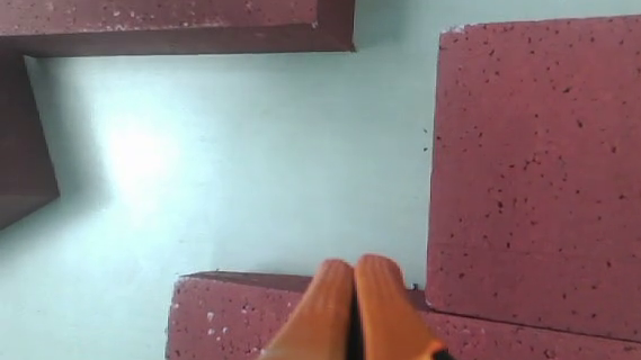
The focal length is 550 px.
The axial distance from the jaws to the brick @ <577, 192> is 8.7cm.
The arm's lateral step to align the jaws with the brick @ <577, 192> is 8.3cm right.
